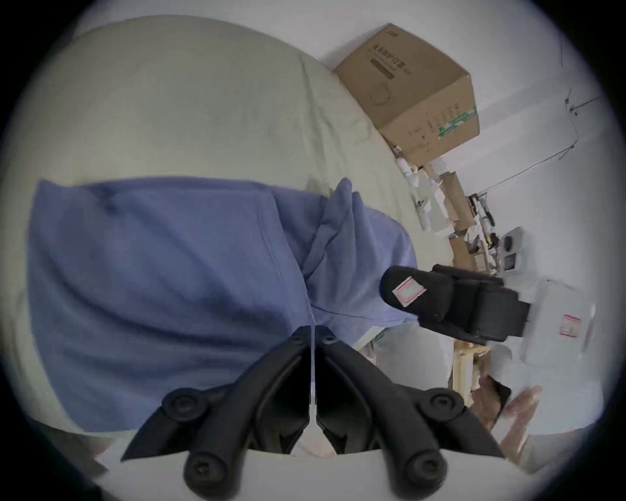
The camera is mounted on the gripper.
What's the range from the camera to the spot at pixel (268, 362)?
7.0 centimetres.
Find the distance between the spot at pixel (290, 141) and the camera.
22.6 centimetres.
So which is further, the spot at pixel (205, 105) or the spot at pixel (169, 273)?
My answer is the spot at pixel (205, 105).
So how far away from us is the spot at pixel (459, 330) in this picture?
It's roughly 9.7 centimetres from the lens.
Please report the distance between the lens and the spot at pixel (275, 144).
About 20.5 centimetres from the camera.
